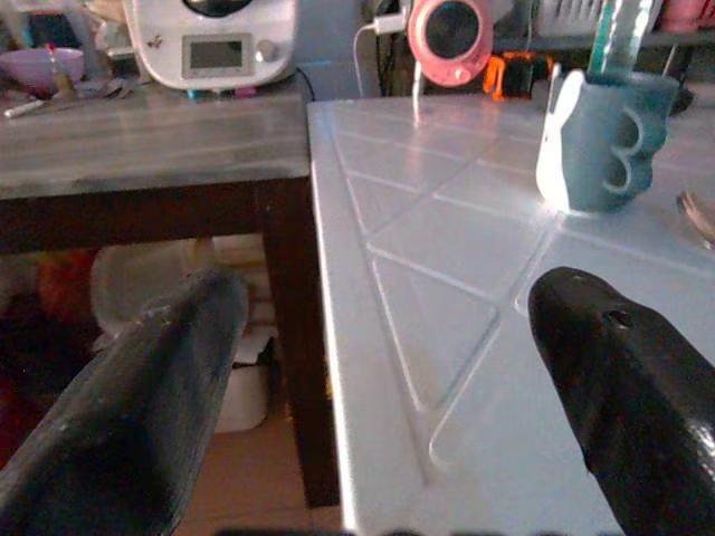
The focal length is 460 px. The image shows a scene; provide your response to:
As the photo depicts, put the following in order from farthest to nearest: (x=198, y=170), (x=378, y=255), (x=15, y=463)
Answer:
(x=198, y=170)
(x=378, y=255)
(x=15, y=463)

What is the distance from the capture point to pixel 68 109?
710mm

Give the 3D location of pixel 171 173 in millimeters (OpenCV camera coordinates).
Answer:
(-187, -96, 445)

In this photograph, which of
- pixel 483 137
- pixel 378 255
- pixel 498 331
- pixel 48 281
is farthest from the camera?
pixel 48 281

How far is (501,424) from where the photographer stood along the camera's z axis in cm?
17.6

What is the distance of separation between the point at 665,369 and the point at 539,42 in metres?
0.829

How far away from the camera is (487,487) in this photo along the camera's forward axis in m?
0.155

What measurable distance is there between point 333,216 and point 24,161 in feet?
1.226

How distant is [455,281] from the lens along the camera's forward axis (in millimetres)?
266

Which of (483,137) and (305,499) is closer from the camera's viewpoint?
(483,137)

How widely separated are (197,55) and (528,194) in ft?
2.072

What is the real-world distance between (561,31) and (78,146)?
0.743m

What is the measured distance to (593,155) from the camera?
30.0 cm

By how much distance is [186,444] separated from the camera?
72mm

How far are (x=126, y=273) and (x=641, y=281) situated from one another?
3.239 ft

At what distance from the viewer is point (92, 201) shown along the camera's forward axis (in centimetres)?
45.4

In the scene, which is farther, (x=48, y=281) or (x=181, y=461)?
(x=48, y=281)

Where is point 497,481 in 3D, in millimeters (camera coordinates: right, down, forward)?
(48, 74, 156)

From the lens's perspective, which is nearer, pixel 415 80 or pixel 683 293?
pixel 683 293

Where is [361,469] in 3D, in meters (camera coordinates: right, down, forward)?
(0.001, 0.073, 0.164)

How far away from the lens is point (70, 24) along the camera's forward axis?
89.4cm

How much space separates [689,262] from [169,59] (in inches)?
30.89

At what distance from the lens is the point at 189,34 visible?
2.467ft
